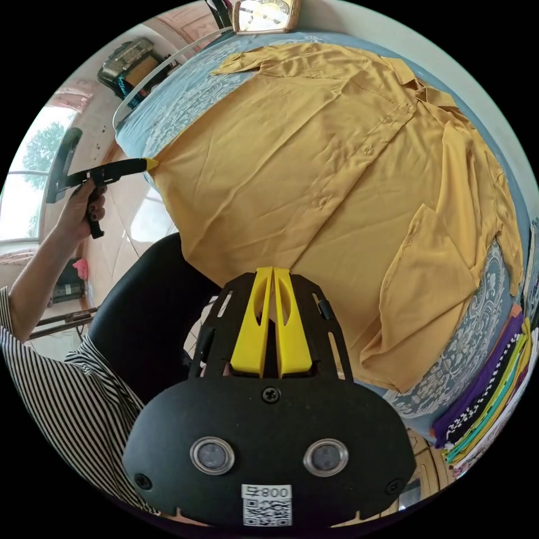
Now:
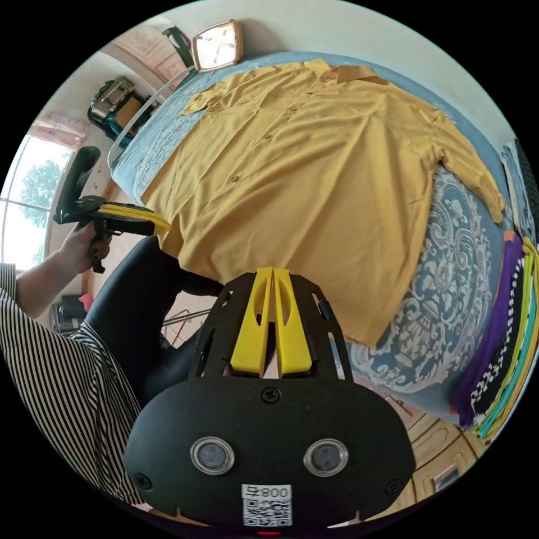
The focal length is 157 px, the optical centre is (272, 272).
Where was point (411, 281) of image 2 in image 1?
[443, 344]
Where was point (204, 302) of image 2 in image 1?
hidden
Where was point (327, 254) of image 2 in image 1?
[398, 318]
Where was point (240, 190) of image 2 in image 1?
[319, 212]
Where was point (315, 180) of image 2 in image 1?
[407, 230]
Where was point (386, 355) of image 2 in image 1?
[406, 395]
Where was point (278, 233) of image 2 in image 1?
[360, 287]
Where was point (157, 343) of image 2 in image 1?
[181, 365]
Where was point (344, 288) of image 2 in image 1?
[399, 349]
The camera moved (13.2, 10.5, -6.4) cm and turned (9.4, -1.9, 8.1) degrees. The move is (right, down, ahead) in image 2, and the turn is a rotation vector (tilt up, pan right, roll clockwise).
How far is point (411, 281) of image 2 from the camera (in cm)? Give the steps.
In image 1: (443, 344)
Lens distortion: too large to triangulate
Estimated depth ≈ 20.4 cm
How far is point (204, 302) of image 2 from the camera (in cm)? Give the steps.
In image 1: hidden, so can't triangulate
Estimated depth ≈ 108.6 cm
